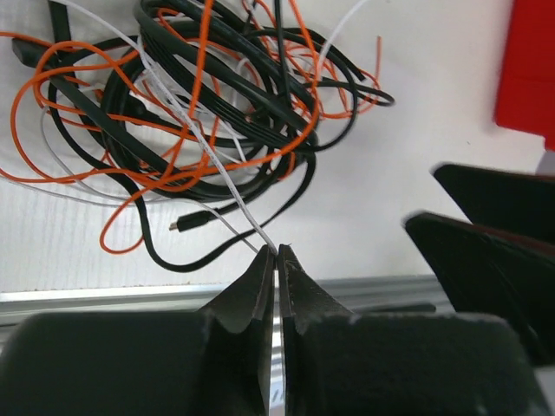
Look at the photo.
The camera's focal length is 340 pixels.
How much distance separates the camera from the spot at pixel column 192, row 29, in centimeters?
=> Around 19.4 cm.
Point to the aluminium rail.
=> column 130, row 294
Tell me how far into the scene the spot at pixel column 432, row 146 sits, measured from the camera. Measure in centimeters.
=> Roughly 37.7 cm from the viewpoint.
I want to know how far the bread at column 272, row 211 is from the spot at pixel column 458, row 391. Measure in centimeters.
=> The camera can't see the bread from here.
